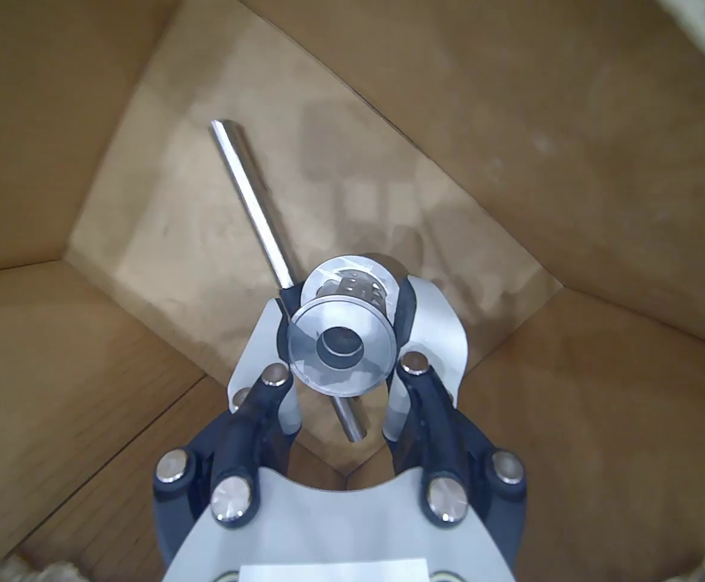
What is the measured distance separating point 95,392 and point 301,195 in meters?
0.18

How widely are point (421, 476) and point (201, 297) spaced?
0.21 meters

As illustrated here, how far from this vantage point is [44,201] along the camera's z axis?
0.18 metres

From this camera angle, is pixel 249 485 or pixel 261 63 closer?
pixel 249 485

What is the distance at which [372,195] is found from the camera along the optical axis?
19.3cm

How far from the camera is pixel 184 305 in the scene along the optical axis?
22.3 cm

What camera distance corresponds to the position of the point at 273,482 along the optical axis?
0.06 meters

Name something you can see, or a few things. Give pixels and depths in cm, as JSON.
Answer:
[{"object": "metal spool", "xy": [340, 345], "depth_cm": 10.6}]

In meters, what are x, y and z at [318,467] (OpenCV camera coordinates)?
(-0.029, 0.149, 0.246)

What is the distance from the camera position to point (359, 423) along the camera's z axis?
22.2 centimetres

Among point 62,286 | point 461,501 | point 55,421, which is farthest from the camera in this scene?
point 62,286

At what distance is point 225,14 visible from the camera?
0.551 feet

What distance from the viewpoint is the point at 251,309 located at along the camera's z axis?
8.68 inches

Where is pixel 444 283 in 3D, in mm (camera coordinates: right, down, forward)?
(65, -4, 205)

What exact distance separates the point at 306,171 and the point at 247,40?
0.09 meters

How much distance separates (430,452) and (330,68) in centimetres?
20.3

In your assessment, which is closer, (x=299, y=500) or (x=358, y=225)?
(x=299, y=500)

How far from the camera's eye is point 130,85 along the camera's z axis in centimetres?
18.0
